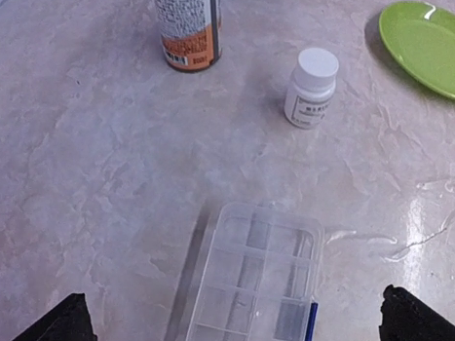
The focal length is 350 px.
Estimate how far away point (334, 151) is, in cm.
25.4
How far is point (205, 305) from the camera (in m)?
0.196
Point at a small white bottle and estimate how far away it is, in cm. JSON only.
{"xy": [312, 82], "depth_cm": 22.2}
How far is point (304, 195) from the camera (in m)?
0.236
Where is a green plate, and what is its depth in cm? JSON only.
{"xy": [433, 43], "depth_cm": 32.0}
